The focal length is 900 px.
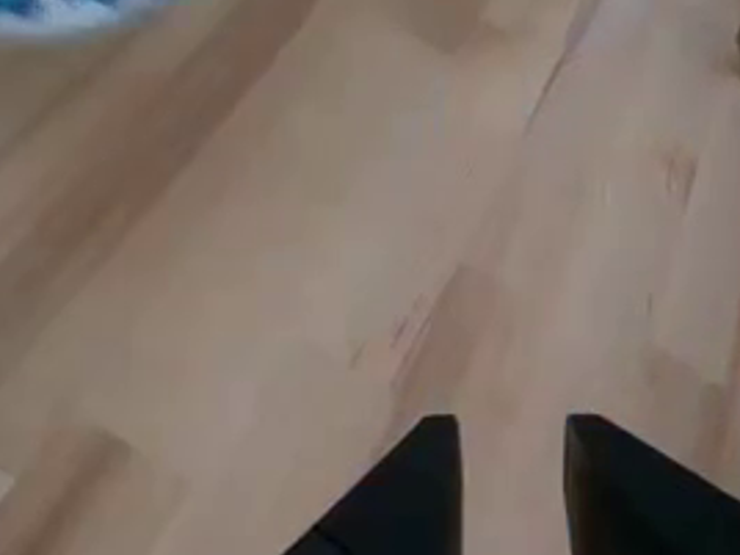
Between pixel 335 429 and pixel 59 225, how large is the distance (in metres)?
0.12

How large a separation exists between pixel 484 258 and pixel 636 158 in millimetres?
125

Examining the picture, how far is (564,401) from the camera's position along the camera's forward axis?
1.176 ft

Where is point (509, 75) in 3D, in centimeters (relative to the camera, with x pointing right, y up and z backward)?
(7.0, 10.0, -44.6)

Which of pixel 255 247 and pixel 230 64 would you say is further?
pixel 230 64

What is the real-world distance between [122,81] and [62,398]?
0.13 metres

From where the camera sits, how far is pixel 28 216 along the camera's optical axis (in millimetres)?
315

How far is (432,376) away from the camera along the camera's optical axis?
13.42 inches

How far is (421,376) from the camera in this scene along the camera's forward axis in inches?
13.36

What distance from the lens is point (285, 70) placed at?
39.2 centimetres

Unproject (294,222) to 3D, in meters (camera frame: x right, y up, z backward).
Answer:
(-0.029, 0.021, -0.354)

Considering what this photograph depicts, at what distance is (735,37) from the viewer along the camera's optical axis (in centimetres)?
54.8

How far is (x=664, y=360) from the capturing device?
39.0 cm

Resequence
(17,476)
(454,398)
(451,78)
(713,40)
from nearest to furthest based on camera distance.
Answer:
1. (17,476)
2. (454,398)
3. (451,78)
4. (713,40)

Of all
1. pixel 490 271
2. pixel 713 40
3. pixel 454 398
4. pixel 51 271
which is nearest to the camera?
pixel 51 271

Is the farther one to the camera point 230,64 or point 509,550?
point 230,64

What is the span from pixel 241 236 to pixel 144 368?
66 mm

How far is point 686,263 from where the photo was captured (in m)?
0.43

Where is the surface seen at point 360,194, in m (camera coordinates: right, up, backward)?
(-0.003, 0.034, -0.373)

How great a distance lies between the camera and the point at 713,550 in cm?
6.8

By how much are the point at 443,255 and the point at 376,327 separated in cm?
4.9

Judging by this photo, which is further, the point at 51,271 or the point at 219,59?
the point at 219,59

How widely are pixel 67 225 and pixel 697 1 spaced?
1.369ft
